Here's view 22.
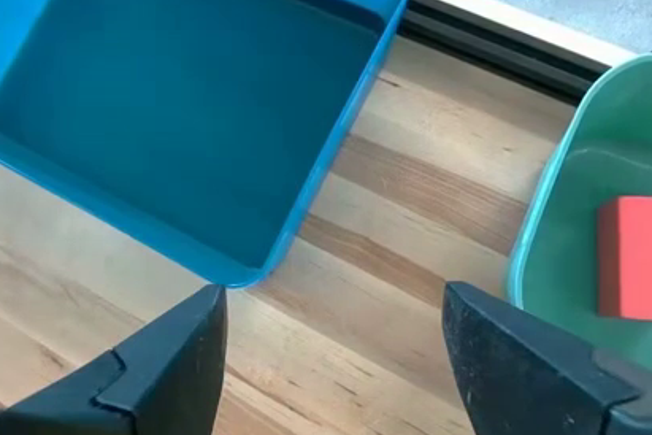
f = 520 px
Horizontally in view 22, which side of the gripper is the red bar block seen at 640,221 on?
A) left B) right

B

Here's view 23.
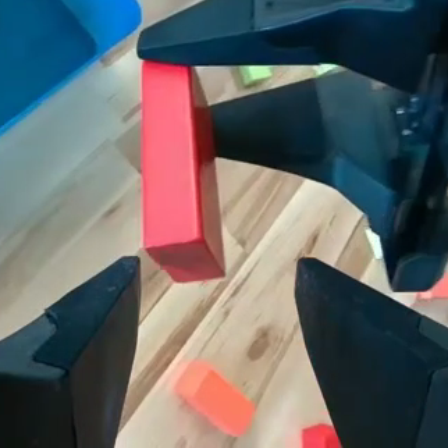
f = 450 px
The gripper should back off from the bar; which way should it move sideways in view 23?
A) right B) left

A

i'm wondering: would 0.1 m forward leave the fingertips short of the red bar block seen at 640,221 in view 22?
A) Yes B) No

A

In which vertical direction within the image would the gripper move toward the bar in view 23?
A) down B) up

B

